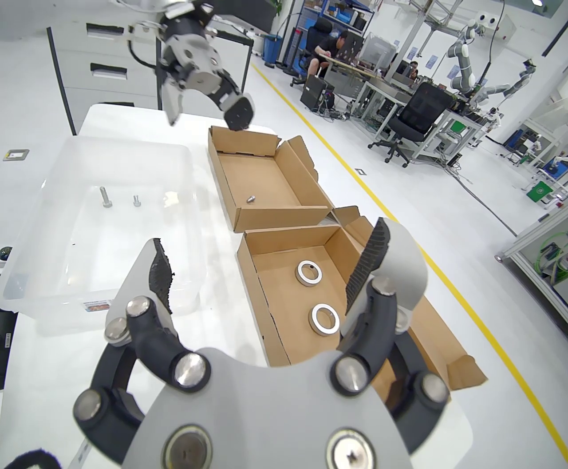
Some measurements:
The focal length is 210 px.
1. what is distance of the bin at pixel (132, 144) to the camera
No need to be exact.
0.4 meters
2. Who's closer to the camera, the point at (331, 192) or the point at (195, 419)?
the point at (195, 419)
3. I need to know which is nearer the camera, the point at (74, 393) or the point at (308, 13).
the point at (74, 393)
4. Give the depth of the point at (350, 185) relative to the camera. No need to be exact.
2.2 meters
